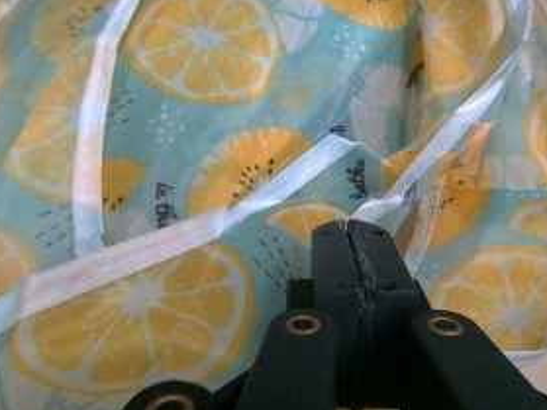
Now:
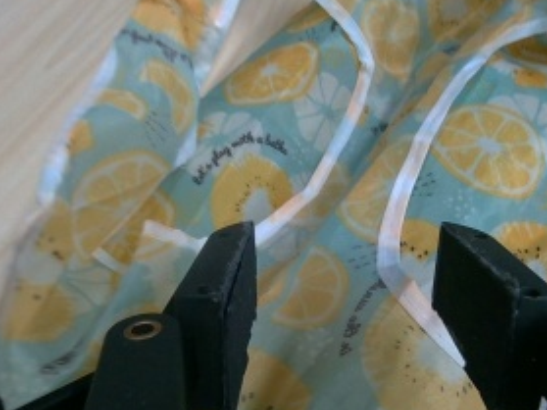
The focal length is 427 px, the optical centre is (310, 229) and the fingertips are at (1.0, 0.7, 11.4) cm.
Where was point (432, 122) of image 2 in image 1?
[121, 15]
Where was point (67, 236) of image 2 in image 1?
out of view
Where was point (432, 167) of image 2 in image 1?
[128, 81]
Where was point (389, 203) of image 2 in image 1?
[78, 141]
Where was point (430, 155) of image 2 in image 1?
[122, 64]
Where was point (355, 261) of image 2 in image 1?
[45, 236]
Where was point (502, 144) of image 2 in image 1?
[224, 32]
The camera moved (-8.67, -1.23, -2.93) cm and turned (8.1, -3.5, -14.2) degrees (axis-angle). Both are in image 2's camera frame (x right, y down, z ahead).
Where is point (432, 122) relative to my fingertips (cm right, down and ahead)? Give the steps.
In image 1: (121, 15)
Lens distortion: small
With the camera's turn undone = (121, 15) rotated by (-8.1, 3.5, 14.2) degrees = (208, 56)
Parallax in x = 208 - 432 = -224 px
Pixels from centre = 208 - 310 = -102 px
Depth = (focal length * move right - pixels from centre * move ahead) / parallax = (427 * (-8.67) - (-102) * (-2.93)) / (-224) = (-3702.09 - 298.86) / (-224) = -4000.95 / (-224) = 17.9 cm
Right of the camera = (x - centre x) * depth / focal length = (432 - 310) * 17.9 / 427 = 5.1 cm
Down from the camera = (y - centre y) * depth / focal length = (122 - 229) * 17.9 / 427 = -4.5 cm
Offset = (right, down, depth) - fingertips = (5.1, -4.5, 17.9) - (1.0, 0.7, 11.4) = (4.1, -5.2, 6.5) cm
Between the fingers? no
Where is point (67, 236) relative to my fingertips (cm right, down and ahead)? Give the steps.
In image 1: out of view, so can't triangulate
Estimated depth ~ 17.9 cm
Right of the camera = (x - centre x) * depth / focal length = (67 - 310) * 17.9 / 427 = -10.2 cm
Down from the camera = (y - centre y) * depth / focal length = (236 - 229) * 17.9 / 427 = 0.3 cm
Offset = (right, down, depth) - fingertips = (-10.2, 0.3, 17.9) - (1.0, 0.7, 11.4) = (-11.2, -0.4, 6.5) cm
Between the fingers? no
